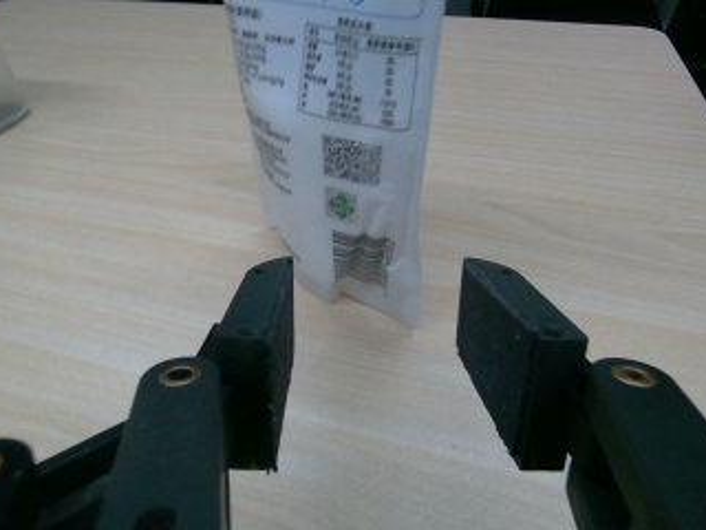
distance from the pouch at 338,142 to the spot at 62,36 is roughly 0.508 meters
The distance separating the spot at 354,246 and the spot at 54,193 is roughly 0.210 meters.
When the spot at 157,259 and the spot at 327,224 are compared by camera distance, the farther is the spot at 157,259.
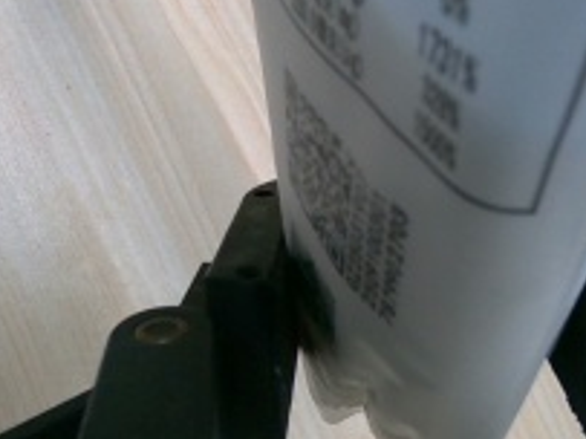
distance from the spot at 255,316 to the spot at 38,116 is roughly 0.140 meters
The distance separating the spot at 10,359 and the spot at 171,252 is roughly 0.055 meters.
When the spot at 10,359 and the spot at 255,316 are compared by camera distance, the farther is the spot at 10,359.
